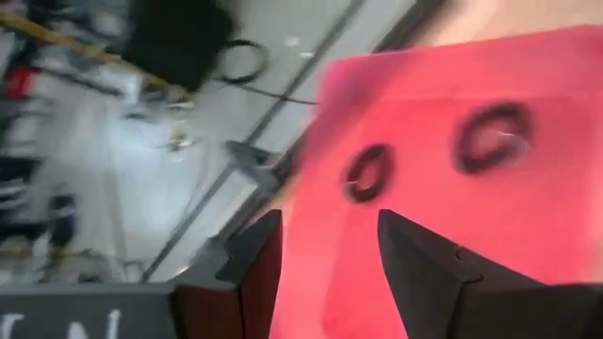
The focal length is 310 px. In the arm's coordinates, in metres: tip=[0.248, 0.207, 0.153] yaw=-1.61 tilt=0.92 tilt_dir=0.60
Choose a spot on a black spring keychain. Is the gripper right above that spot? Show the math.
Black spring keychain: at (512, 112)
Going straight down, the gripper lands at: (450, 254)
Gap right in the picture ~ 0.060 m
Gap up in the picture ~ 0.096 m
Picture right, in the arm's axes = (cos(yaw), sin(yaw)) = (cos(-1.61), sin(-1.61)) = (-0.039, -0.999)
Picture up, in the arm's axes = (-sin(yaw), cos(yaw)) = (0.999, -0.039)
Move = gap right * picture right + gap up * picture up = 0.060 * (-0.039, -0.999) + 0.096 * (0.999, -0.039) = (0.094, -0.064) m
New position = tip + move = (0.248, 0.207) + (0.094, -0.064) = (0.342, 0.143) m
Distance to move = sqrt(0.094**2 + (-0.064)**2) = 0.114 m
Lined up (within 0.02 m)? 0.114 >= 0.02, so no
